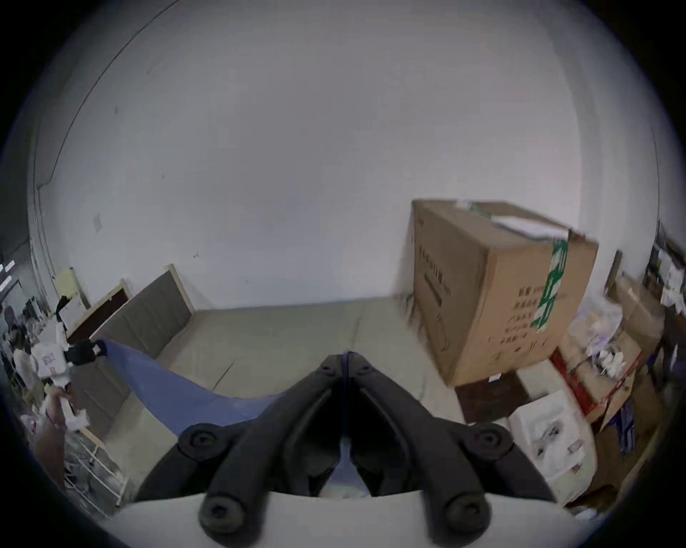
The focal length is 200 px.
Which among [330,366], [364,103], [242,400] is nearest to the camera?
[330,366]

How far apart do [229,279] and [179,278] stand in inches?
17.81

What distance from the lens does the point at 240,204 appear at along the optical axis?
0.902 meters

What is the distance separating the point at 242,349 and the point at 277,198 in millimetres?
739

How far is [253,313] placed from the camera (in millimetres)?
1116

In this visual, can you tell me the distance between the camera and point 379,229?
0.949m

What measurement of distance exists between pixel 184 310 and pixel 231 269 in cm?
53.0

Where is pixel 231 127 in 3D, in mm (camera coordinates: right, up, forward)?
(-539, 711, 712)

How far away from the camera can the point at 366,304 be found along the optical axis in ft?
3.512

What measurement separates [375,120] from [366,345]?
96.9 cm

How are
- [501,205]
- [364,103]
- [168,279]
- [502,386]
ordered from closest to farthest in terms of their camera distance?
[502,386]
[364,103]
[501,205]
[168,279]

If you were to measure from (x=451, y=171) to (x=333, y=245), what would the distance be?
690 millimetres

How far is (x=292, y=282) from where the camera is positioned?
110.0 centimetres

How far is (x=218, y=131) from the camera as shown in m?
0.715

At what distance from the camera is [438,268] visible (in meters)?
0.662

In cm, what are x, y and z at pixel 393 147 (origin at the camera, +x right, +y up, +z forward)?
(22.1, 56.0, 76.3)

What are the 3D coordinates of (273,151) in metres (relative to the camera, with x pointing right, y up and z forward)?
(-0.319, 0.563, 0.784)

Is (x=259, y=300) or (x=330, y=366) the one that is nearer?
(x=330, y=366)

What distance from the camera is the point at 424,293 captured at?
857 millimetres

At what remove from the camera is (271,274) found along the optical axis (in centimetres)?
108.1

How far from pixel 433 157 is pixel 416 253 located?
18.67 inches

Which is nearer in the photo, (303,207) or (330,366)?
(330,366)

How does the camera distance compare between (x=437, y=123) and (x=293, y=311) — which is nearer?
(x=437, y=123)
